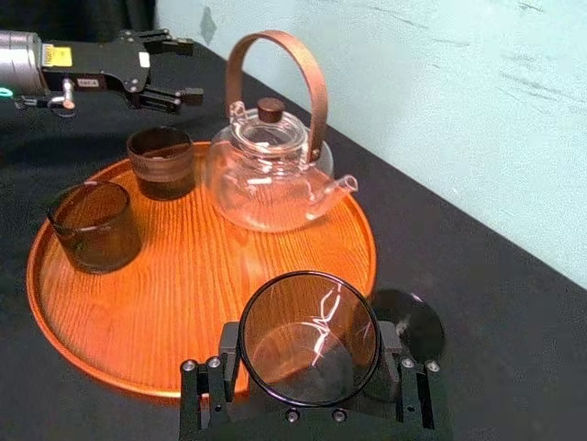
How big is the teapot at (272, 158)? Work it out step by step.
Physical size ~ 18.7 cm
Edge pixels: (236, 43), (295, 228)
Apparent size = sqrt((295 - 236)**2 + (228 - 43)**2) = 194 px
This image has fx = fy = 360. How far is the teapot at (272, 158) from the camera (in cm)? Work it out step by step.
Depth = focal length * physical size / apparent size = 360 * 18.7 / 194 = 34.7 cm
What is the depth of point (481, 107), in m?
0.394
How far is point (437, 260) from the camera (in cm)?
38.6
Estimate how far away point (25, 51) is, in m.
0.334
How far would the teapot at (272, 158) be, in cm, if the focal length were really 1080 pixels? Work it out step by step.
Depth = focal length * physical size / apparent size = 1080 * 18.7 / 194 = 104.1 cm
